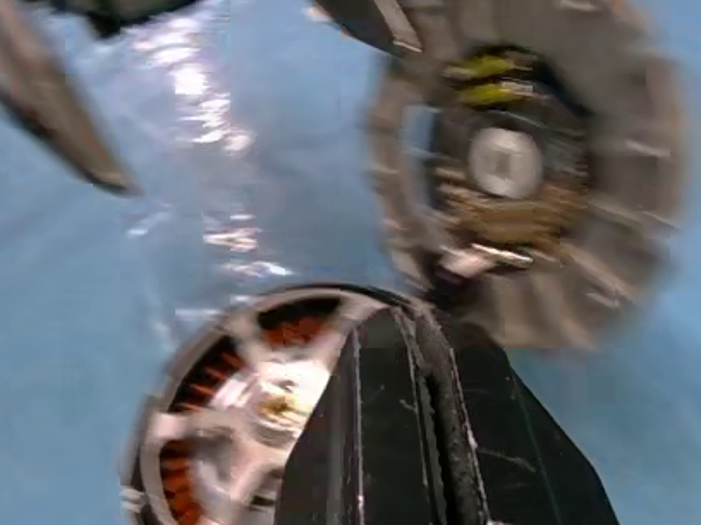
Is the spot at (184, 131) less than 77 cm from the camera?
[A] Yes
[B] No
A

